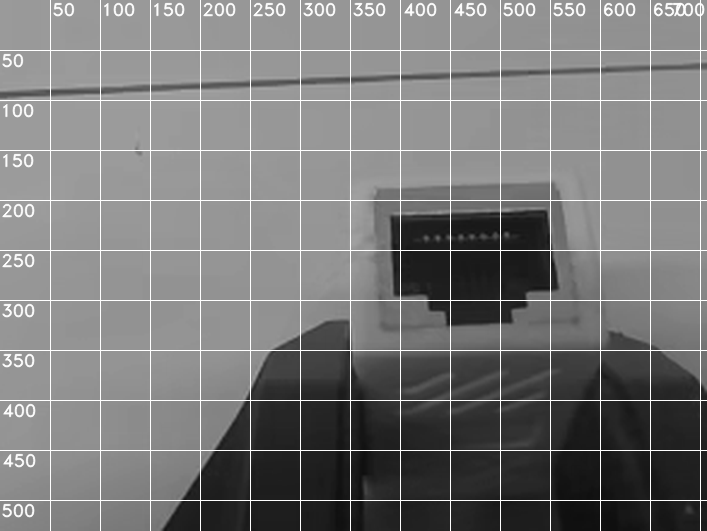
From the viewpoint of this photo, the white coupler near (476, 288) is 79 millimetres away.
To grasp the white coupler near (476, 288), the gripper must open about 20 millimetres.
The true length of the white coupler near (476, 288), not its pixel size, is 30 millimetres.
